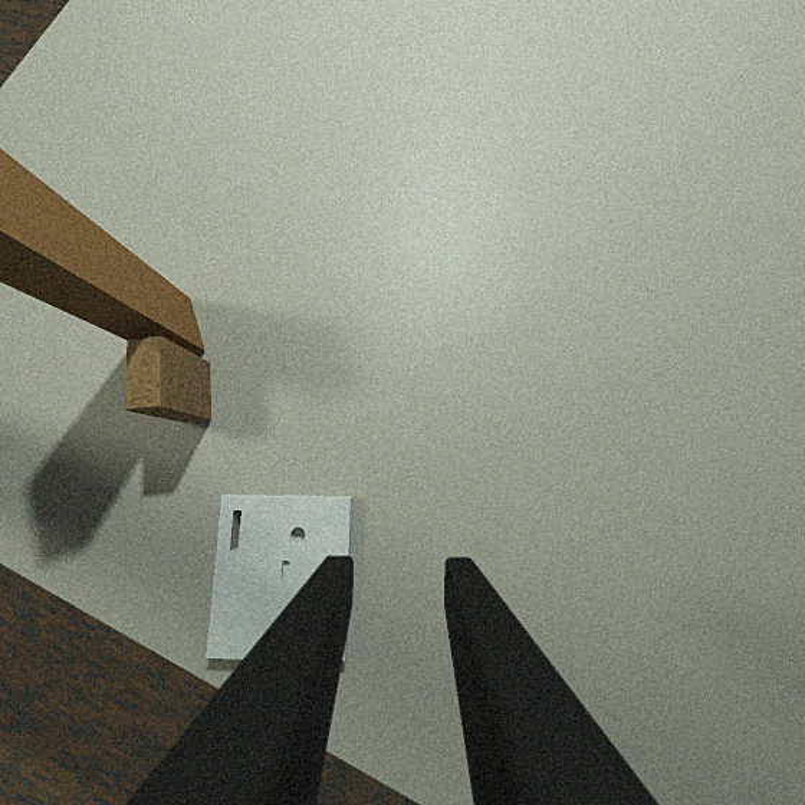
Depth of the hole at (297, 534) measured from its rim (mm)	9 mm
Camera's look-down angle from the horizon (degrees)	80 degrees
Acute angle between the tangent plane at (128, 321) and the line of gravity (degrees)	0 degrees
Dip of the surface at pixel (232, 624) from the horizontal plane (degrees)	0 degrees
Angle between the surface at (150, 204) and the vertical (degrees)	90 degrees
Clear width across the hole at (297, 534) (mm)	11 mm
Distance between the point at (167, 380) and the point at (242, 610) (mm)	170 mm
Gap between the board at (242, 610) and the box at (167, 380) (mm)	62 mm
